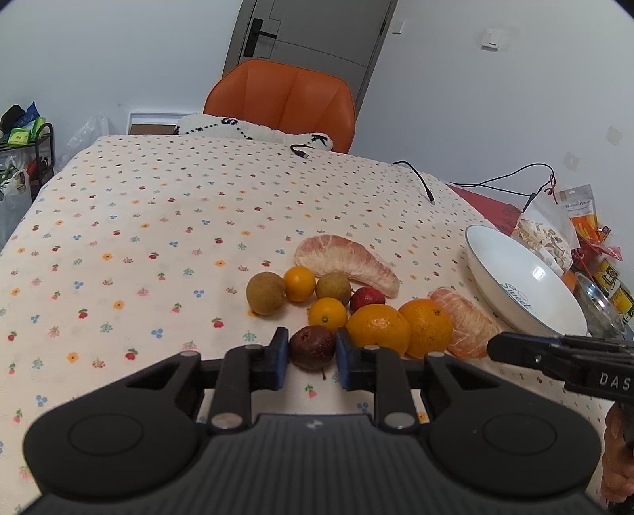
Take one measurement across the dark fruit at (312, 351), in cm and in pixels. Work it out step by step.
Actual size ≈ 2.4 cm
Edge pixels: (312, 325), (312, 370)
Size in pixels = 370 - 325 = 45 px
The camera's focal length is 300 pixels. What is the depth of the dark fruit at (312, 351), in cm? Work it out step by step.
Depth = focal length × actual size / size in pixels = 300 × 2.4 / 45 = 16.0 cm
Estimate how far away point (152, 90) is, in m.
1.185
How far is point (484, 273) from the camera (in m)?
0.248
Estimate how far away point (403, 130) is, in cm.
136.5
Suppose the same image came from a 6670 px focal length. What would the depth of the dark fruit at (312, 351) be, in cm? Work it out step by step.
Depth = focal length × actual size / size in pixels = 6670 × 2.4 / 45 = 355.7 cm
